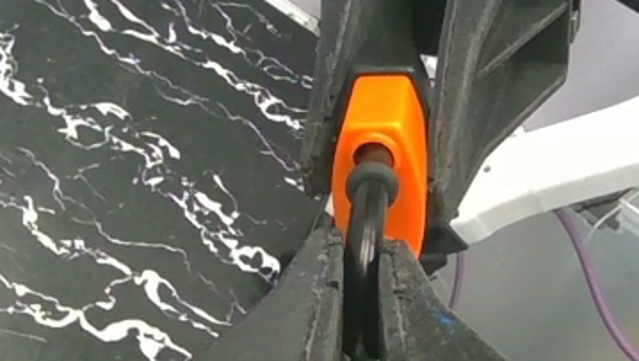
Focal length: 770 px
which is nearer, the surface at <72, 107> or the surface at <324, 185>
surface at <324, 185>
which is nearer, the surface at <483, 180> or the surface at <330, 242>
surface at <330, 242>
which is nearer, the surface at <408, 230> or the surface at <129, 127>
surface at <408, 230>
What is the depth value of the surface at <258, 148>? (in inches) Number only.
27.5
